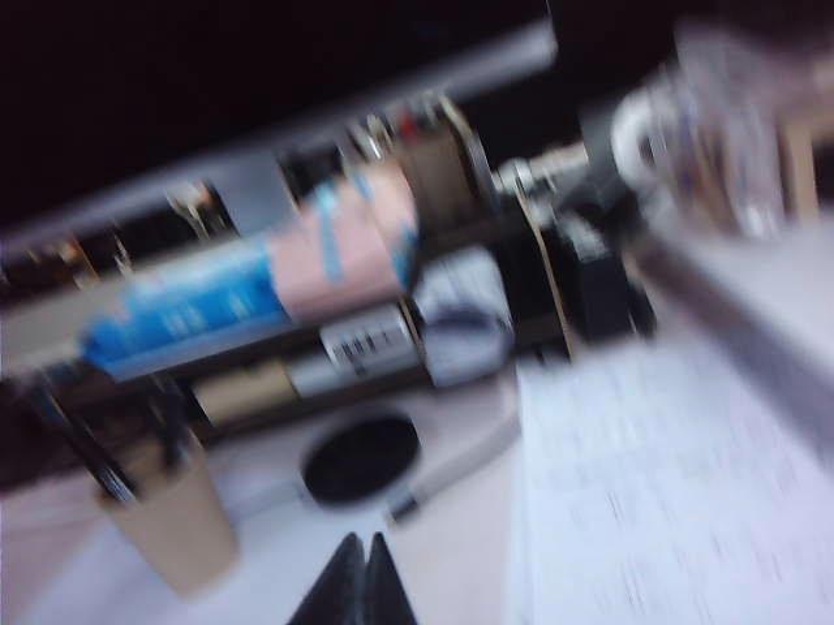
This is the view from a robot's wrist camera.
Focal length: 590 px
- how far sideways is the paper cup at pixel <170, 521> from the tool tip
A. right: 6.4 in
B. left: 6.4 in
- B
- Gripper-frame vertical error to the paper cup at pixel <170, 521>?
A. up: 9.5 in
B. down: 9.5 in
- B
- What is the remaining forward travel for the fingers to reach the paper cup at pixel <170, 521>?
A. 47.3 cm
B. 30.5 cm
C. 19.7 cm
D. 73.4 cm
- C
